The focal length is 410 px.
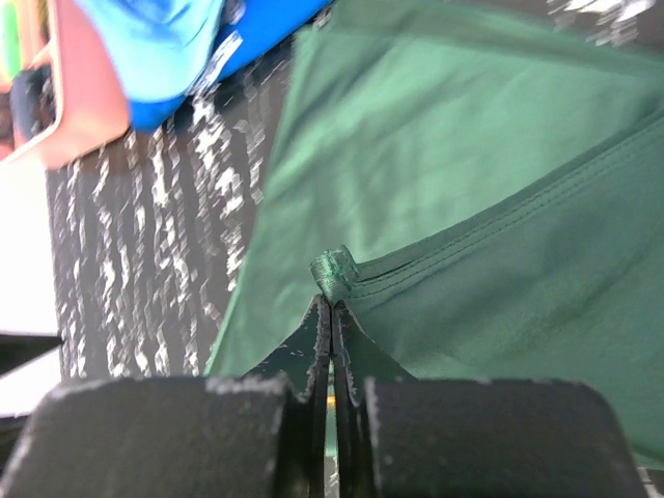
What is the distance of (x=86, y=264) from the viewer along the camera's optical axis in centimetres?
63.0

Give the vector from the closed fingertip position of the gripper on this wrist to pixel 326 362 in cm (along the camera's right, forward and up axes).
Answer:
(0.0, -6.1, -0.4)

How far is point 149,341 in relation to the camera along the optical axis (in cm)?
51.5

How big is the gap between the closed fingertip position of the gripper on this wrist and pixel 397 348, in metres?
0.12

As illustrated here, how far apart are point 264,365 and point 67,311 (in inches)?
29.95

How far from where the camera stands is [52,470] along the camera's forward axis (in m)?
0.03

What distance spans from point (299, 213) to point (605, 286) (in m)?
0.22

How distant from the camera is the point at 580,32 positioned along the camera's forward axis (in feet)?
0.68

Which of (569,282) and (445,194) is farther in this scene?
(445,194)

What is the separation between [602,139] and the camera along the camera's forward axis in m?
0.20

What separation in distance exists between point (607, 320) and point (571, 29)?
150 millimetres

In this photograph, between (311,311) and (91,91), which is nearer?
(311,311)

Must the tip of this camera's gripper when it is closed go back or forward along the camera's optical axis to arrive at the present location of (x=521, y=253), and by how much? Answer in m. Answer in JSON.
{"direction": "forward", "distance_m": 0.068}

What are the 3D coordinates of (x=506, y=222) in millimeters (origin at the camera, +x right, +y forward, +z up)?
(94, 222, 17)

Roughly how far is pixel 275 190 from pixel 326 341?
0.27 meters

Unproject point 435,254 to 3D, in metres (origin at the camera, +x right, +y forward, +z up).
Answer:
(0.058, 0.239, -0.001)

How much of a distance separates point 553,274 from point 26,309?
0.86 m

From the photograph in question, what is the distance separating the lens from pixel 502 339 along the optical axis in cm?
22.7

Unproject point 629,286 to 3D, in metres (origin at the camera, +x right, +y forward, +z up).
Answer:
(0.140, 0.192, -0.016)

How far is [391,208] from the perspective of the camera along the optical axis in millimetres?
282

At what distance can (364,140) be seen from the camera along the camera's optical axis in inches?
11.50

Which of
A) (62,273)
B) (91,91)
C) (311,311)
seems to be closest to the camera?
(311,311)

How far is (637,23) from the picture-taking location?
193mm

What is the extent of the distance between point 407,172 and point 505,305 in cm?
10.7

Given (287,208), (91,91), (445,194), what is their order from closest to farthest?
1. (445,194)
2. (287,208)
3. (91,91)

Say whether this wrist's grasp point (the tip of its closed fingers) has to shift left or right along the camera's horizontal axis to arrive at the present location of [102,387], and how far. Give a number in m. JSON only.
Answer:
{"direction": "left", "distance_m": 0.018}

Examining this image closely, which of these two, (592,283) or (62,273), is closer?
(592,283)
